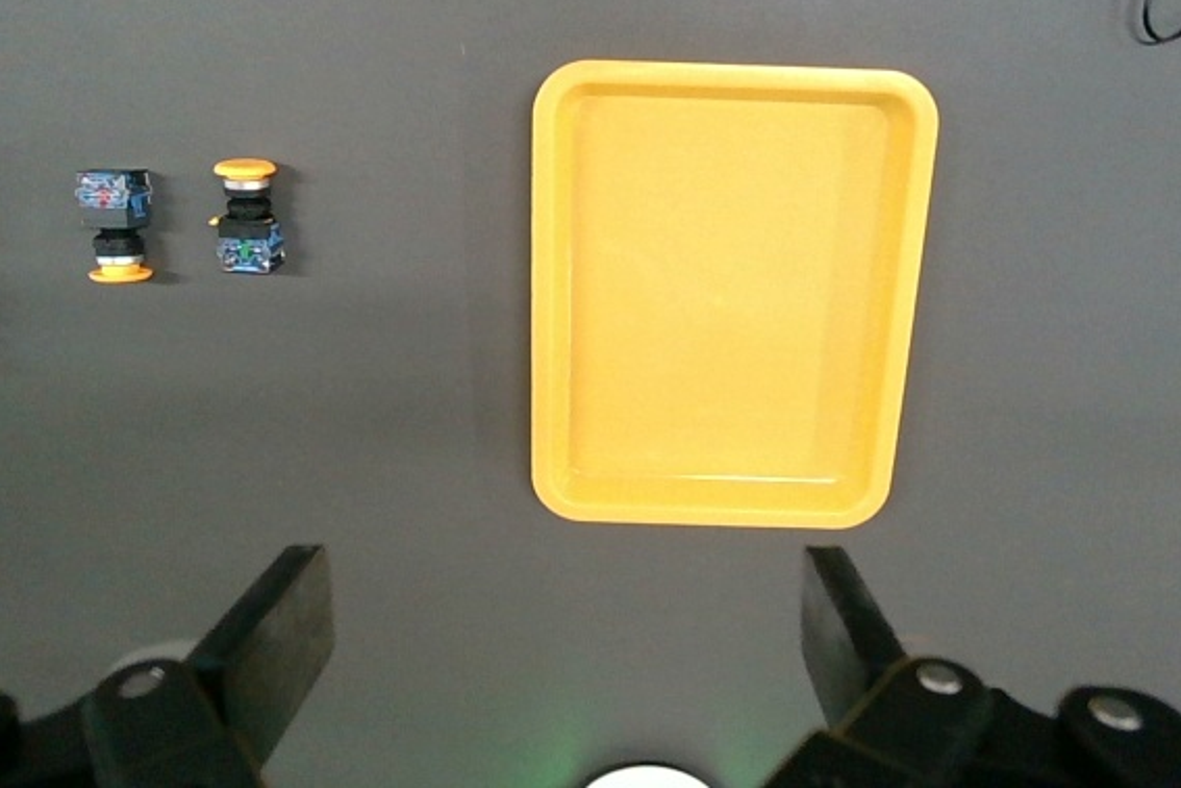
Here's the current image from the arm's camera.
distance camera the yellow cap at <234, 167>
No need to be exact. 0.55 m or so.
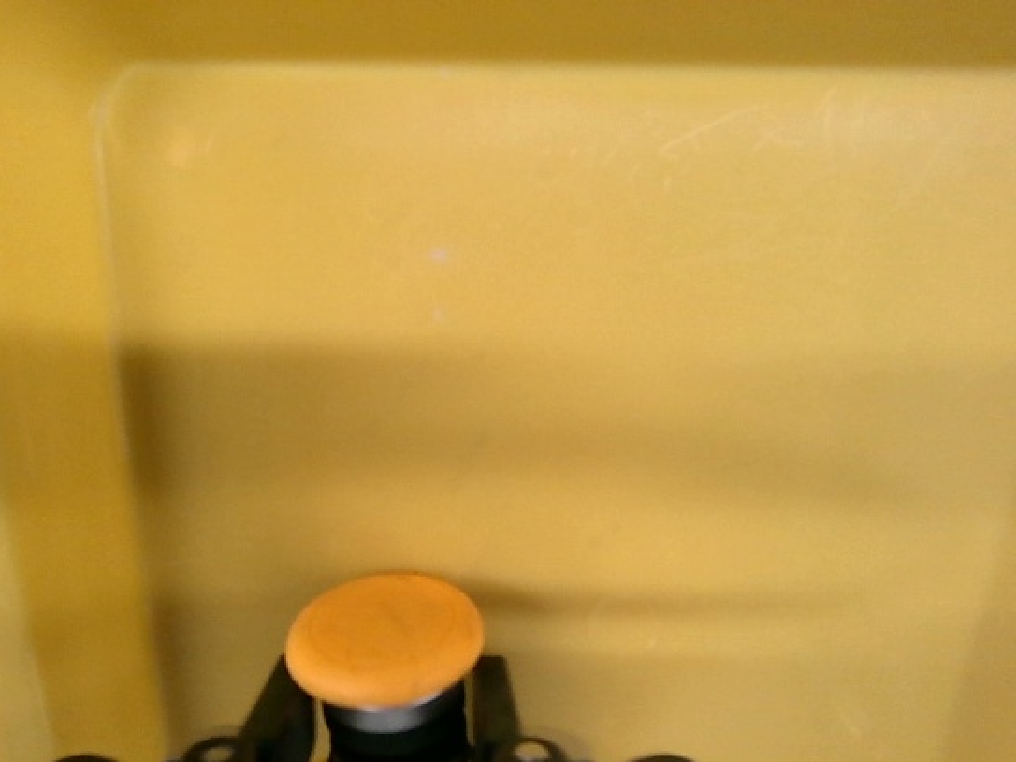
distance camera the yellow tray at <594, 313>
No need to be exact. 0.14 m or so.
